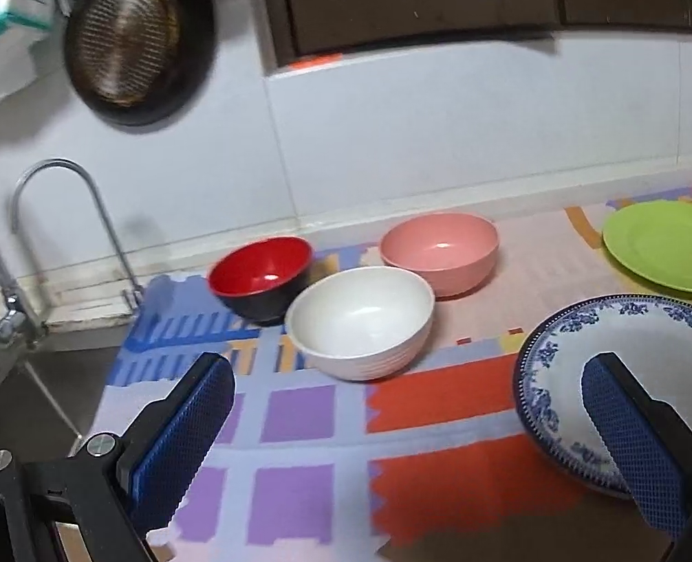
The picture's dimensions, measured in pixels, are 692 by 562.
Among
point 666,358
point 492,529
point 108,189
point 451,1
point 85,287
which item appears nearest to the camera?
point 492,529

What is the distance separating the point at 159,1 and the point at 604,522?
2.013 feet

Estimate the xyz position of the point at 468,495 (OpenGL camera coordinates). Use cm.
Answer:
(7.5, -14.4, -24.5)

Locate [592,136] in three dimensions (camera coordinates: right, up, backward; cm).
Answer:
(33.3, 19.4, -48.0)

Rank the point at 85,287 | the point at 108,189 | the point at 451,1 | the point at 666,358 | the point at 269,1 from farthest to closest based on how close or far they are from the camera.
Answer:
the point at 85,287 > the point at 108,189 > the point at 269,1 > the point at 451,1 > the point at 666,358

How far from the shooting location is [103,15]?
36.9 centimetres

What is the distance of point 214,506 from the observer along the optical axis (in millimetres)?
277

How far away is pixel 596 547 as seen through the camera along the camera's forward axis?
183 millimetres

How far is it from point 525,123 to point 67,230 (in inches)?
27.52

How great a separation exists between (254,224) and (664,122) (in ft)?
2.017

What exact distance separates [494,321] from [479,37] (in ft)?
1.103

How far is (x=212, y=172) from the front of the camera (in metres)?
0.523

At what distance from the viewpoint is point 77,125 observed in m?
0.482

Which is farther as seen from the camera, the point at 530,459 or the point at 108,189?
the point at 108,189

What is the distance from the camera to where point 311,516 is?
0.850ft

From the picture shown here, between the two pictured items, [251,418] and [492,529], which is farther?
[251,418]

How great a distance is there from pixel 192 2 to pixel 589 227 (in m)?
0.561

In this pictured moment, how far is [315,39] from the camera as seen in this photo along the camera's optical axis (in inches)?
18.97

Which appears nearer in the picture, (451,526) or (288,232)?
(451,526)

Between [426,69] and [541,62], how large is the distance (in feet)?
0.490

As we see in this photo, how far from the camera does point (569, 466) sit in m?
0.227

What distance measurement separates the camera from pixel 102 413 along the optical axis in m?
0.389

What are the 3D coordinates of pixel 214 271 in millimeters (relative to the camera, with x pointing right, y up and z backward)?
(-150, 9, -464)
